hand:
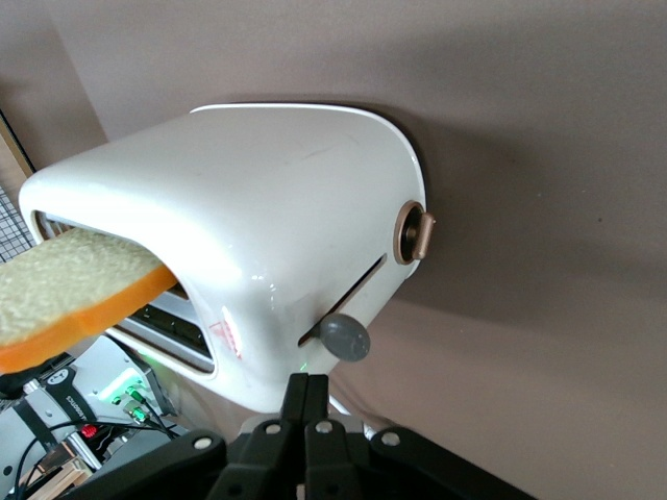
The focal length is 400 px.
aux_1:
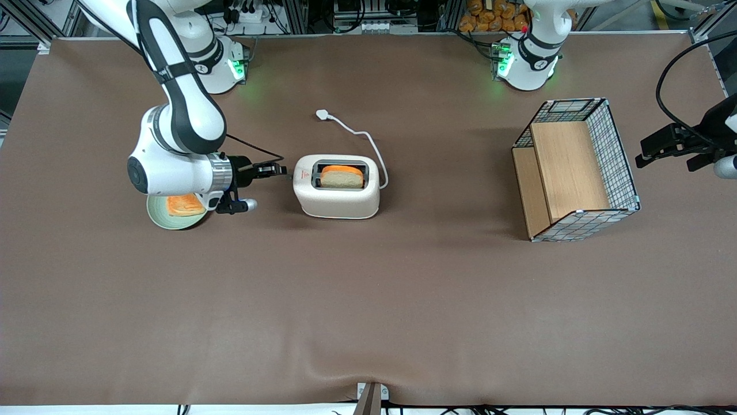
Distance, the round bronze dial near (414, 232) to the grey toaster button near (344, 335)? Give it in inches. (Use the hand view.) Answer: 3.8
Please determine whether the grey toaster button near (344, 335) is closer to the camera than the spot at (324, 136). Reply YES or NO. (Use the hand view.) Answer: YES
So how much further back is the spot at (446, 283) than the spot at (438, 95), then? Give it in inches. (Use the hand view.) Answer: 2.5
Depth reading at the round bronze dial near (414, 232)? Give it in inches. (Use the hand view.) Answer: 9.6
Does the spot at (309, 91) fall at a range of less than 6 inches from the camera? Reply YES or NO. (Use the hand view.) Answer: NO
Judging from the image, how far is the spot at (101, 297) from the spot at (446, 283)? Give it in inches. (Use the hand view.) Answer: 8.8
